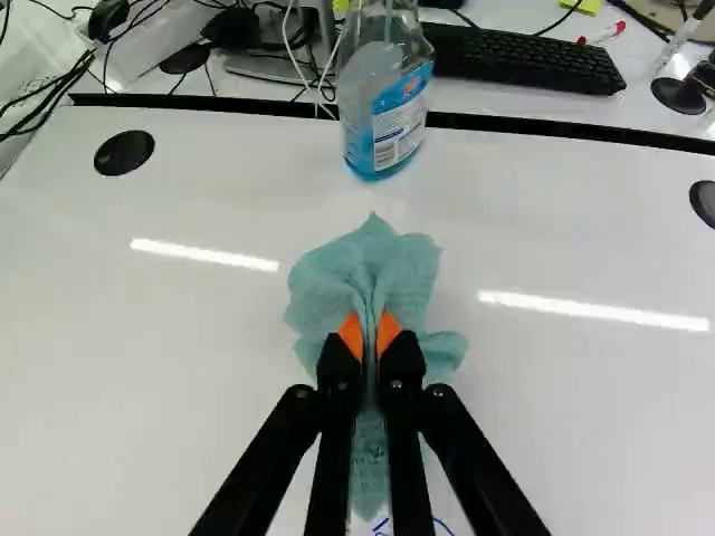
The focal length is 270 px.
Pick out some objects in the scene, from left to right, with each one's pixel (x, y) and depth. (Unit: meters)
black computer mouse: [124, 152], 0.381 m
black computer mouse: [192, 57], 0.449 m
clear spray bottle: [385, 60], 0.242 m
black keyboard: [461, 51], 0.400 m
red and white marker: [619, 27], 0.459 m

